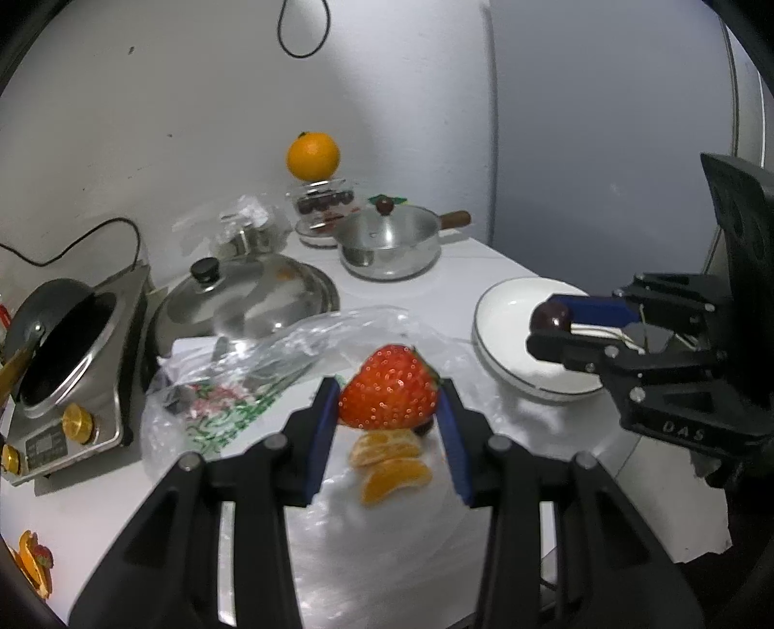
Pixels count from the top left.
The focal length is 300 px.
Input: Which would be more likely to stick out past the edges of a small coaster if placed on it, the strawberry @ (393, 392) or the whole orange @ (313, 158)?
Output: the whole orange
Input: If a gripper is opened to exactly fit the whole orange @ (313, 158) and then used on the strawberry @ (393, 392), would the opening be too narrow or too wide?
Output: too wide
